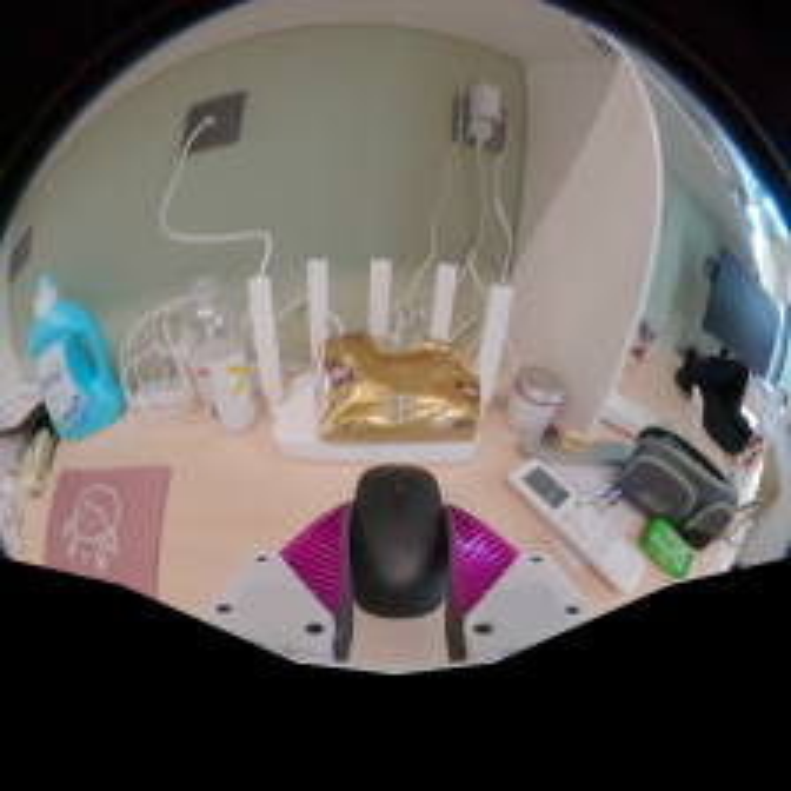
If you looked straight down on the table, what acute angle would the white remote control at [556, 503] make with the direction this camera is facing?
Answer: 38°.
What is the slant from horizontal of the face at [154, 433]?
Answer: 0°.
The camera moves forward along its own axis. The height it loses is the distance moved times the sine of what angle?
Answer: 36°.
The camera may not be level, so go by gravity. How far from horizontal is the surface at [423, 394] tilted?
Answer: 56°.
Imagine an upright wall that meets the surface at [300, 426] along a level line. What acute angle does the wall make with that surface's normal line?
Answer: 3°.
